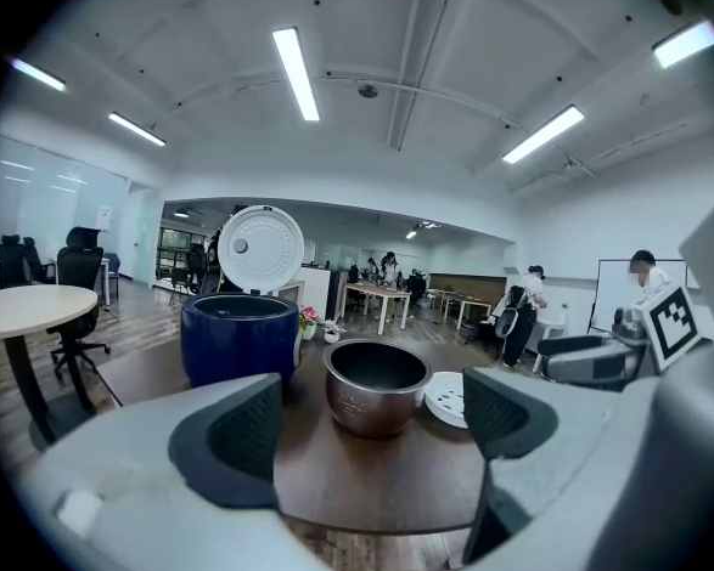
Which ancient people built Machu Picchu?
The Inca
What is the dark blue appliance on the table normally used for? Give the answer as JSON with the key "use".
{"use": "cooking rice"}
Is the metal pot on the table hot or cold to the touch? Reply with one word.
Unknown
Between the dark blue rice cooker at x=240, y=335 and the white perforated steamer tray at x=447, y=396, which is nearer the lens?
dark blue rice cooker
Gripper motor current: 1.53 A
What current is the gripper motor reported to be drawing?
The gripper motor is drawing 1.53 A.
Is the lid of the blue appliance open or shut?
It's open
